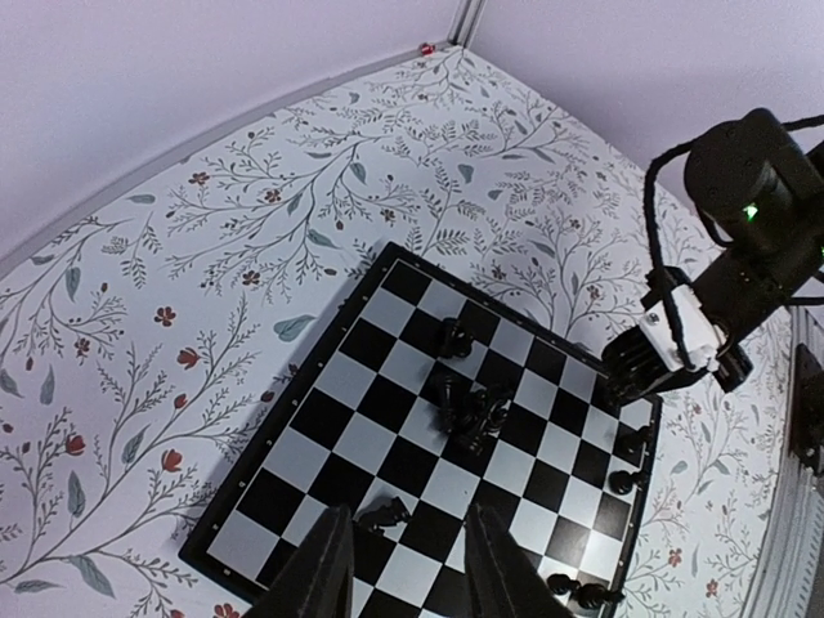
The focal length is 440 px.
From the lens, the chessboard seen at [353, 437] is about 27 centimeters away.
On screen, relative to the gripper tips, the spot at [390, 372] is higher.
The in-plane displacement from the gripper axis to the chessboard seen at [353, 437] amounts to 4 centimeters left and 11 centimeters down.
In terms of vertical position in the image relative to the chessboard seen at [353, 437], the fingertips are further down.
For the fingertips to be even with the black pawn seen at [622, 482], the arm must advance 14 centimeters.
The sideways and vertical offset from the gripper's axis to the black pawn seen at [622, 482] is 16 centimeters right and 16 centimeters down.
